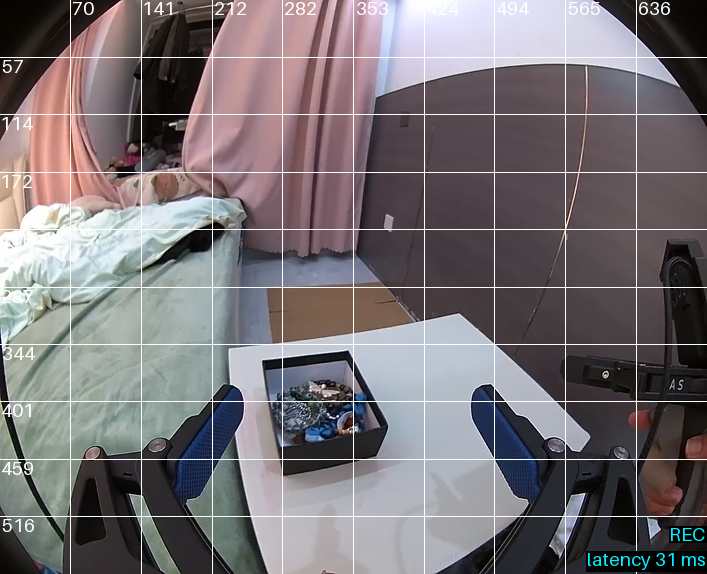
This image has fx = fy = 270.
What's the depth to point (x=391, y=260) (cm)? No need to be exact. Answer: 149 centimeters
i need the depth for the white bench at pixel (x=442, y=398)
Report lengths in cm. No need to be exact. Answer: 34 centimeters
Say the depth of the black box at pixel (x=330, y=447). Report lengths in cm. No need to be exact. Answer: 22 centimeters
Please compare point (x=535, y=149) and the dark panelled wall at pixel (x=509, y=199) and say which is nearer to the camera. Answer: point (x=535, y=149)
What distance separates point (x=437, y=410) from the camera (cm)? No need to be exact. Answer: 32 centimeters
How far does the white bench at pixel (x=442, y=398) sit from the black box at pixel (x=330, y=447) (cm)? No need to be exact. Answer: 19 centimeters
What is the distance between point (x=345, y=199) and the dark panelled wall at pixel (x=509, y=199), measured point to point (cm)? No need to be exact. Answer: 112 centimeters
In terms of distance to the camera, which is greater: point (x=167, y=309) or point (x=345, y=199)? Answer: point (x=345, y=199)
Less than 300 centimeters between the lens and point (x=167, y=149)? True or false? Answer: true
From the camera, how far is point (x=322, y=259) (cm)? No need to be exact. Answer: 185 centimeters
